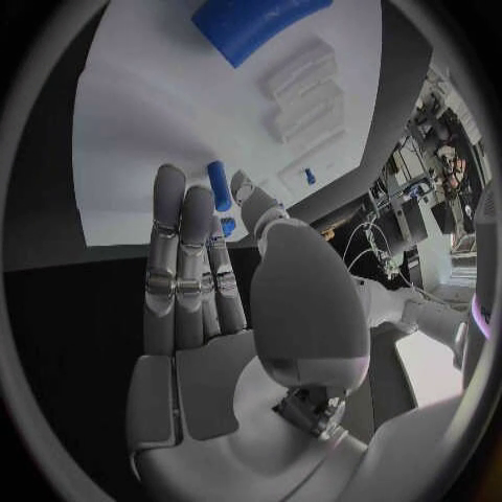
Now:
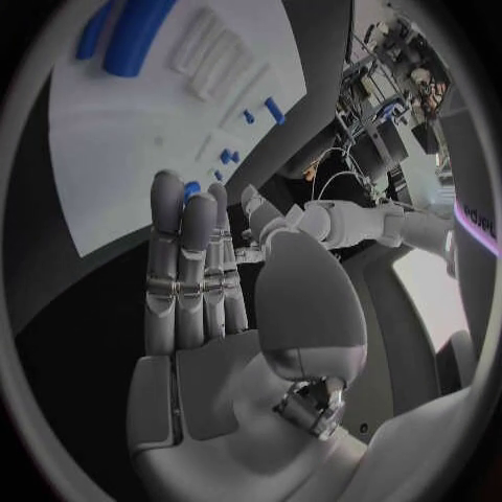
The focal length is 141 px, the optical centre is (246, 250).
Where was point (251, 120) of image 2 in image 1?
[312, 182]
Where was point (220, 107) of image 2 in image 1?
[288, 156]
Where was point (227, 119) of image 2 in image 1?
[288, 171]
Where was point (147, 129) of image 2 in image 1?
[209, 145]
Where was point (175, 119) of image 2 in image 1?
[242, 149]
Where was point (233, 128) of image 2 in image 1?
[289, 181]
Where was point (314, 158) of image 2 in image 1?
[335, 221]
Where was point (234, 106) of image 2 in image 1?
[300, 160]
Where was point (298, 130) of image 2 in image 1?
[337, 196]
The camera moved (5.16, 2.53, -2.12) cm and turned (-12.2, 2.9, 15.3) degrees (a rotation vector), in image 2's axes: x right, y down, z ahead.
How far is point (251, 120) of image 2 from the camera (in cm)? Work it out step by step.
Match in image 1: (312, 182)
Lens distortion: too large to triangulate
Depth by eye ≈ 19.0 cm
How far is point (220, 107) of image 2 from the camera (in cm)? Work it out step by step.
Match in image 1: (288, 156)
Lens distortion: too large to triangulate
Depth by eye ≈ 15.8 cm
